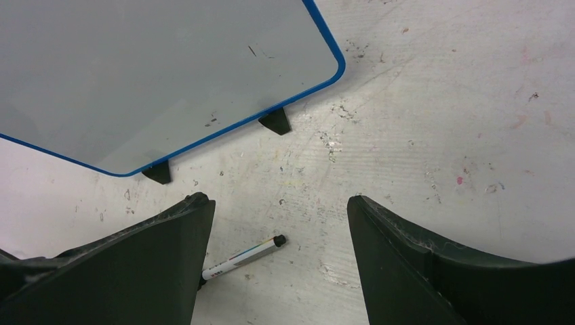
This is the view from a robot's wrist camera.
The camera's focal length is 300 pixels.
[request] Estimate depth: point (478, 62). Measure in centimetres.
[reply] ~21.9 cm
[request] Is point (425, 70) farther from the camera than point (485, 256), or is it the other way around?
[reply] Point (425, 70)
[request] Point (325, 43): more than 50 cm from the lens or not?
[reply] No
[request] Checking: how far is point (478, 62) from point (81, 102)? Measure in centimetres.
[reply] ~31.7 cm
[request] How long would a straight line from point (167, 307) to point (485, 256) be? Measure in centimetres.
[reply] ~9.0 cm
